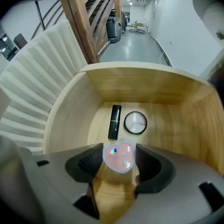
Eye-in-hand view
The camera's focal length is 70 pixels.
1. Quick one: depth of the round compact at [136, 122]? Answer in a sentence.
The distance from the camera to the round compact at [136, 122] is 14.0cm.
2. How far do you reckon the tube at [114, 121] is from the surface at [67, 137]? Answer in a sentence.
Going straight from the tube at [114, 121] to the surface at [67, 137] covers 9.7cm.
3. Is the tube at [114, 121] nearer the camera than the surface at [67, 137], or is it the reverse? Answer in a sentence.
In the comparison between the tube at [114, 121] and the surface at [67, 137], the closer to the camera is the surface at [67, 137].
